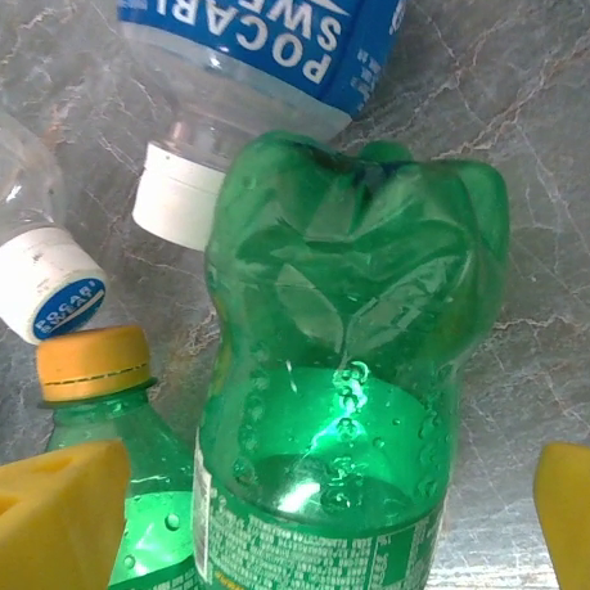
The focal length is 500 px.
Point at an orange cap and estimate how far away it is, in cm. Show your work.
Position in the image: (97, 372)
Endpoints: (87, 330), (99, 396)
Size in the image = √((99 − 87)² + (396 − 330)²) = 67 px
Real size ≈ 1.8 cm
Depth = focal length × real size / size in the image = 500 × 1.8 / 67 = 13.4 cm
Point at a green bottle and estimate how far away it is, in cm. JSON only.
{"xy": [345, 397], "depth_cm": 8.8}
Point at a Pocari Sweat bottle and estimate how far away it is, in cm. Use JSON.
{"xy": [264, 25], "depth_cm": 9.2}
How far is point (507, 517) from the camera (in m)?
0.140
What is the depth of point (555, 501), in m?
0.087
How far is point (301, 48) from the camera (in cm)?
9.5
